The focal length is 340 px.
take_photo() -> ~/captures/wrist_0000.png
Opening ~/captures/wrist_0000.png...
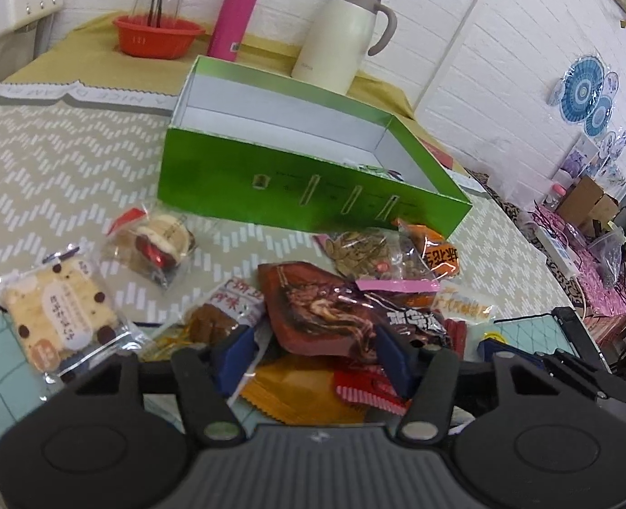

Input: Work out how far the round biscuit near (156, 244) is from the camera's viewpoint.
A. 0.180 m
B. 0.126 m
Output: A
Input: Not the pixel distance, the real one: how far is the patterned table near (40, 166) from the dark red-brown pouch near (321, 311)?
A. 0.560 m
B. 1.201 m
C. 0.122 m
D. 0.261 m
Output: D
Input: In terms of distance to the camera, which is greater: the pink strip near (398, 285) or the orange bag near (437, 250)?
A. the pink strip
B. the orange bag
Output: B
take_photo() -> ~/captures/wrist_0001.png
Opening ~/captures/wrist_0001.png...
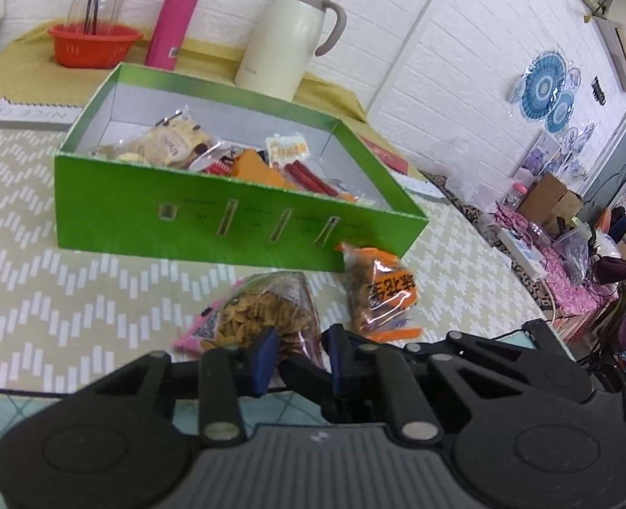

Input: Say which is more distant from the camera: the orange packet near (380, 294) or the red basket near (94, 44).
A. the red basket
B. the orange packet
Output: A
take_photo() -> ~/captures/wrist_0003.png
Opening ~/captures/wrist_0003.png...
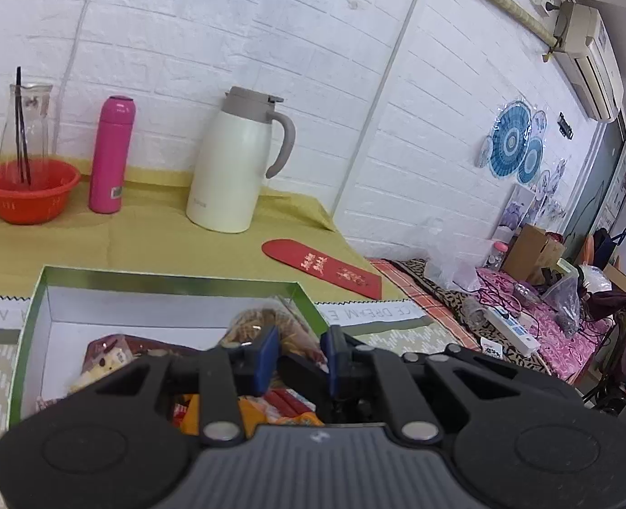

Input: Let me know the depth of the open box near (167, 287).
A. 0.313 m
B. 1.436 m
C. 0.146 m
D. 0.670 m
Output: A
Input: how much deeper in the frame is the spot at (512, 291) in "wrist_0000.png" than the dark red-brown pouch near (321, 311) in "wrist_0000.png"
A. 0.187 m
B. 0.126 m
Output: A
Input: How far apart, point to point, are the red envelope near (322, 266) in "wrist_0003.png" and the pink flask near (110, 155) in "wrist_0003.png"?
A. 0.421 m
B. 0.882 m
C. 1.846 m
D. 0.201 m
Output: A
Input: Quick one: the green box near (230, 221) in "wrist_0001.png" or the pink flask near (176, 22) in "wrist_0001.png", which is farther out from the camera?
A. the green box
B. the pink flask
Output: B
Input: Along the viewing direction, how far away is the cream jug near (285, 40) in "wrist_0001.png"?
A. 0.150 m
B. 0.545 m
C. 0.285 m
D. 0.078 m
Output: B
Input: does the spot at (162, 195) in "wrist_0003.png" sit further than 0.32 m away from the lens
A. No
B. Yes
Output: B
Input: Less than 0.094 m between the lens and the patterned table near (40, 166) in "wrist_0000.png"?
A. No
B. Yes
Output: A
